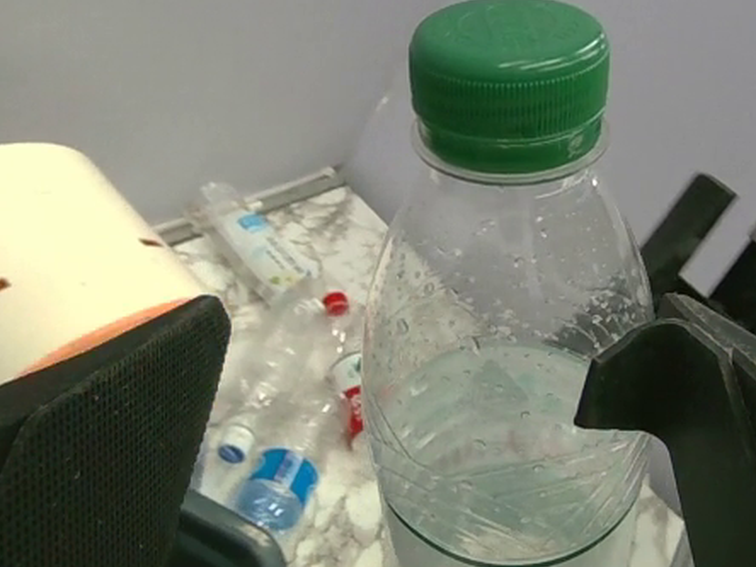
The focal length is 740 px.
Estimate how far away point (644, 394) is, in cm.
13.3
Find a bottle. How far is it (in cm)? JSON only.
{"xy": [509, 283], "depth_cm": 12.7}
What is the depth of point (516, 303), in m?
0.127
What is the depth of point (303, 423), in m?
0.793
